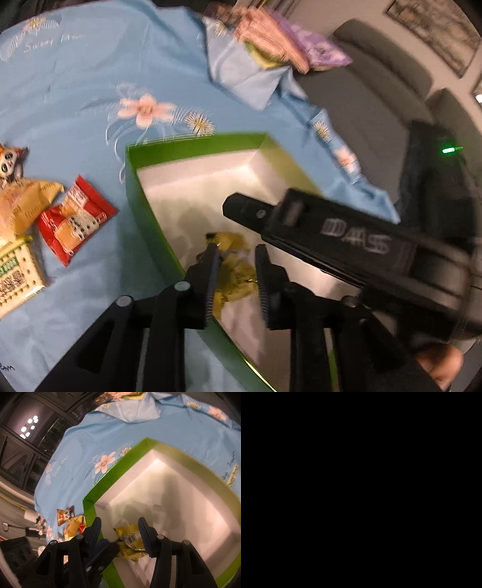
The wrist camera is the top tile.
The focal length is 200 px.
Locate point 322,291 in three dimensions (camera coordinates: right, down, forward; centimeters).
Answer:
(11.0, 12.7, 22.4)

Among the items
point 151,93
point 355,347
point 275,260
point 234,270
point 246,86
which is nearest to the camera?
point 355,347

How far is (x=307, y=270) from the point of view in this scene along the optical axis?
235 mm

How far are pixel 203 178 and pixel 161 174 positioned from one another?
0.066m

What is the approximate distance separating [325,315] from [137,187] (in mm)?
148

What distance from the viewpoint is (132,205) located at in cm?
17.3

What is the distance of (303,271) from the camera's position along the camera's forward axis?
0.232 m

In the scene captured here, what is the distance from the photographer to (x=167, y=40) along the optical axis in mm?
364

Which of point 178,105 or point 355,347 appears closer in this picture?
point 355,347

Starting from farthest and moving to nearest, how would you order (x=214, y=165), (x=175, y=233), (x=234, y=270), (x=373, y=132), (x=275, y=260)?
(x=373, y=132) → (x=214, y=165) → (x=275, y=260) → (x=175, y=233) → (x=234, y=270)

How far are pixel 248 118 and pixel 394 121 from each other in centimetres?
61.3

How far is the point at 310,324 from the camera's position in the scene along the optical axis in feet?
0.178

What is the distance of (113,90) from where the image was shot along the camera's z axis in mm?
282

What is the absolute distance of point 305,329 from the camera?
5.3 cm

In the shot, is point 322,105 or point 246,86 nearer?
point 246,86

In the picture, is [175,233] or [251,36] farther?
[251,36]

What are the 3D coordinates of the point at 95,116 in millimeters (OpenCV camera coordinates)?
(-232, -130, 229)

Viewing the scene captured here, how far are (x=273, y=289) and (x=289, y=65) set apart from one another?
0.717m

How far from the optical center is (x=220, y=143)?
0.735 feet

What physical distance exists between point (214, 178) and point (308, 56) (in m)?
0.605

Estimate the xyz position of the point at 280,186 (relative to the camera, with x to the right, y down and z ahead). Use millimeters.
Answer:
(58, -14, 283)

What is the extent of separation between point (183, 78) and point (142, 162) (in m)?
0.393

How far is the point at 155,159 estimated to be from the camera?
0.582 feet
